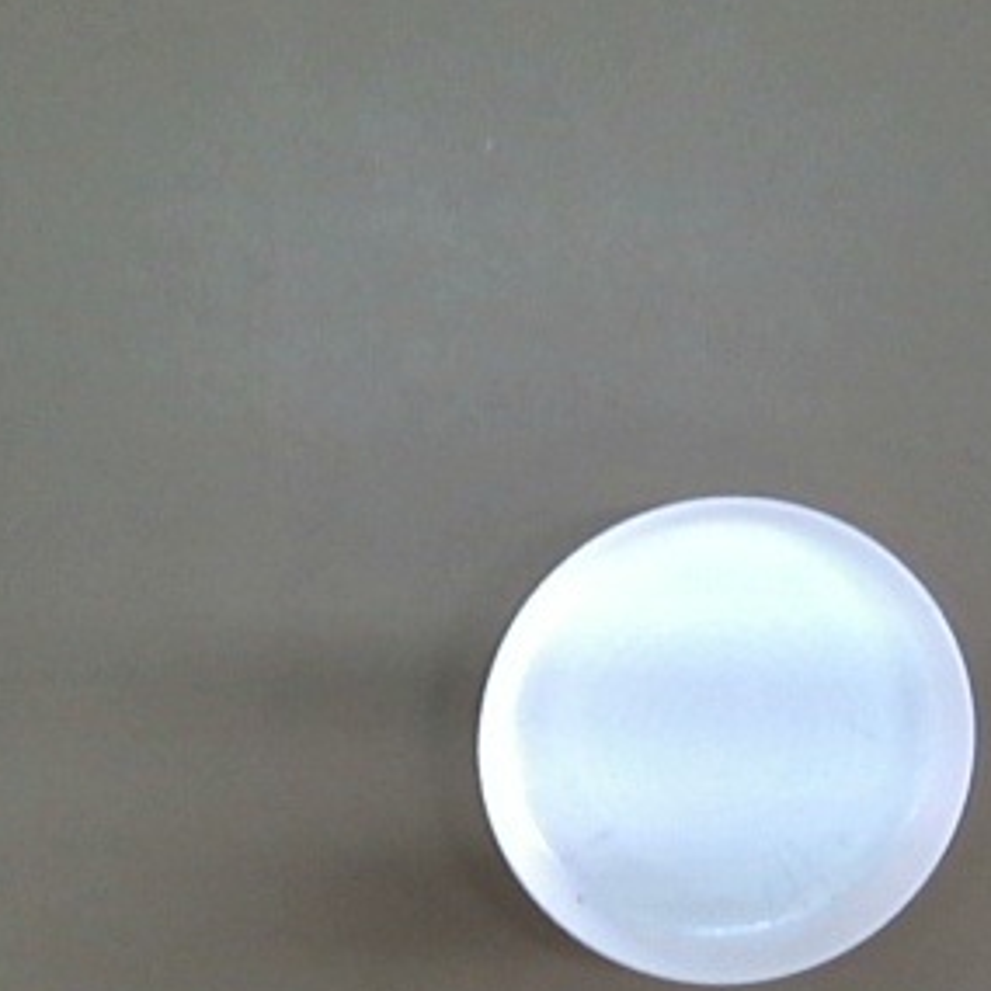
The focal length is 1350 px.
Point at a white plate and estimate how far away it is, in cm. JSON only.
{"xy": [728, 700], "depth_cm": 51.6}
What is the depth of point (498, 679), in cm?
49.9
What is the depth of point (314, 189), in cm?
48.8
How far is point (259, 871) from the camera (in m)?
0.53
